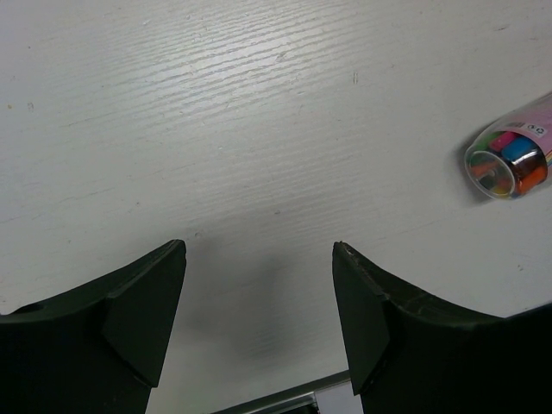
What distance is point (344, 223) from the camera at?
A. 13 cm
B. 23 cm
C. 4 cm
D. 7 cm
B.
Please compute the straight-line distance between point (178, 76) and point (327, 36).
A. 9 cm
B. 5 cm
C. 18 cm
A.
how far away is point (344, 223) from point (234, 247)
A. 8 cm
B. 28 cm
C. 15 cm
D. 4 cm
A.
What's the depth to point (327, 36)?
A. 21 cm
B. 11 cm
A.
How far away from the viewer does point (178, 76) sit?
A. 11 cm
B. 20 cm
C. 38 cm
B.
Distance from camera to point (418, 241): does it exceed 51 cm?
A. No
B. Yes
A.
